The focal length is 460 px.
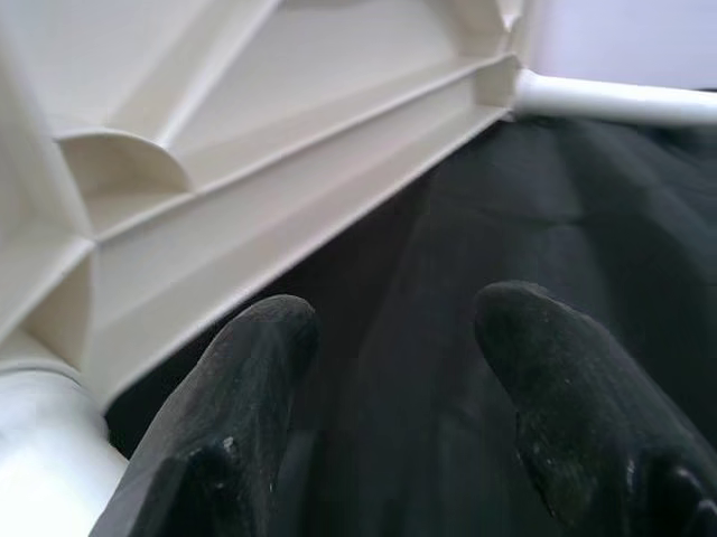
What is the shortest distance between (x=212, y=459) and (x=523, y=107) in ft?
1.307

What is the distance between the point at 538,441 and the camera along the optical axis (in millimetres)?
74

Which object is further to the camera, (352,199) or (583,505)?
(352,199)

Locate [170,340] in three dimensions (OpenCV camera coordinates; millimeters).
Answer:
(-65, 27, 158)

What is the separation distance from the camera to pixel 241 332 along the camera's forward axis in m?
0.077

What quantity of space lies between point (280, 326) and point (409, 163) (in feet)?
0.733

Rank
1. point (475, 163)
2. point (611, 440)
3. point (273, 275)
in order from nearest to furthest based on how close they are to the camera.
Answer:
1. point (611, 440)
2. point (273, 275)
3. point (475, 163)

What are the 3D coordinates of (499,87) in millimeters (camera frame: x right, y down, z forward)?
(116, -145, 377)

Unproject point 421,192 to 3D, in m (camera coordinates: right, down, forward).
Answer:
(0.038, -0.042, 0.278)

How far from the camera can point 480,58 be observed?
0.351m

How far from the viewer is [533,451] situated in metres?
0.075

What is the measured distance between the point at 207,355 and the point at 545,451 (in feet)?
0.183

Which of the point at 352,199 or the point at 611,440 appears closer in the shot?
the point at 611,440

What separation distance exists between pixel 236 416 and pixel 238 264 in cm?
13.7

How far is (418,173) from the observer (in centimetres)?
28.3

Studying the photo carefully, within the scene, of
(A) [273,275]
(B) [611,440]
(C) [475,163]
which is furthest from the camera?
(C) [475,163]

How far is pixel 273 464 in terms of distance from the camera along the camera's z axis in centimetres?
7.1

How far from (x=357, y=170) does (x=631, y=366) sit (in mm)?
217

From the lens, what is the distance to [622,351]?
2.70 inches

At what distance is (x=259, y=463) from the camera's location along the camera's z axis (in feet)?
0.212

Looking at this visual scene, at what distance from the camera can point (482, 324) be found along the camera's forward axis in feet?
0.316

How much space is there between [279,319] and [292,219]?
0.145 metres
